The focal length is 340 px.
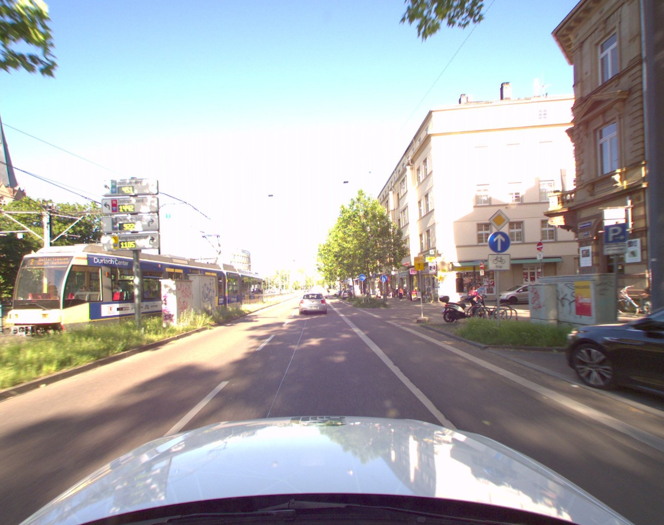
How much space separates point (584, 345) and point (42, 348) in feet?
32.4

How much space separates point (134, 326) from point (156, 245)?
2.60 metres

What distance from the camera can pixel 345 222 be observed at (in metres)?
32.0

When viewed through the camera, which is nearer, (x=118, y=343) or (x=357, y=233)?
(x=118, y=343)

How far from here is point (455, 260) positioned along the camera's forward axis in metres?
30.6

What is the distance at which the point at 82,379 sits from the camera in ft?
17.9

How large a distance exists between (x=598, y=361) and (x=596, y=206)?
13.6 metres

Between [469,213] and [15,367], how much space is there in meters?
31.4

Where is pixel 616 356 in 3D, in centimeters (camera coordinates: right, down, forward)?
(381, 125, 467)

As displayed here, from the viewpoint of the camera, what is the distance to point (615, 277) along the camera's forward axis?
26.0ft

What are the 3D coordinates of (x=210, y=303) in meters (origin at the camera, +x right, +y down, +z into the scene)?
(-5.69, 1.90, 15.35)

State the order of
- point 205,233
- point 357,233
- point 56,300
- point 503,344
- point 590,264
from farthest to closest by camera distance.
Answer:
1. point 357,233
2. point 205,233
3. point 590,264
4. point 56,300
5. point 503,344

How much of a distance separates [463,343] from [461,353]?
59.1 inches

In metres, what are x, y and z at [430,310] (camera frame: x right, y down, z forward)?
(6.53, 3.22, 22.81)

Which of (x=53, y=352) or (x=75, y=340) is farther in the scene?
(x=75, y=340)

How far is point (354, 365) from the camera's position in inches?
255

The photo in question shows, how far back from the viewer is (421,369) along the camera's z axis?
622cm

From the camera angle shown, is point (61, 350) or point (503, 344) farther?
point (503, 344)

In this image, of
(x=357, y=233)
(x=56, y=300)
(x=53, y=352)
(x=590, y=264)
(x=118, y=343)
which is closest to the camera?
(x=53, y=352)

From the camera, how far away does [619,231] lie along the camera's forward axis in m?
7.79

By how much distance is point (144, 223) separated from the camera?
10.6 meters

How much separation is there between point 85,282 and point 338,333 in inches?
349

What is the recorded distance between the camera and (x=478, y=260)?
3019 cm
